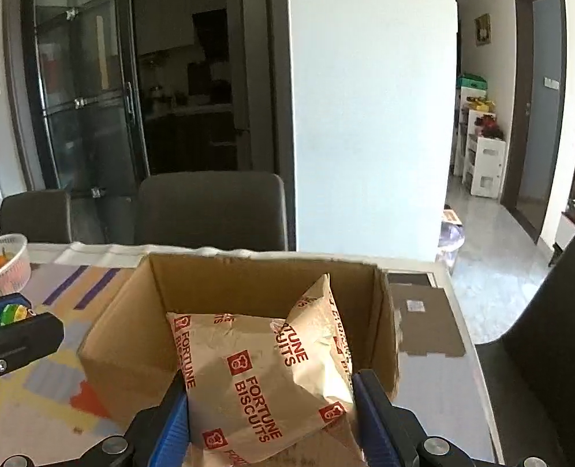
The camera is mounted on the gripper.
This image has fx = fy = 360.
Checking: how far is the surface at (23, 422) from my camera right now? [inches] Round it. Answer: The depth is 12 in.
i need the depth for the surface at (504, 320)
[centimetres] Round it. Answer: Around 155 cm.
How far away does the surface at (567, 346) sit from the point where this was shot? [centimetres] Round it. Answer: Its depth is about 49 cm.
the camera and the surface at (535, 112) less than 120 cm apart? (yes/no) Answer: No
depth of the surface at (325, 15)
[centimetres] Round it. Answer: 110 cm from the camera.
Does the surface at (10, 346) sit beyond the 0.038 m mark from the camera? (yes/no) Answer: Yes
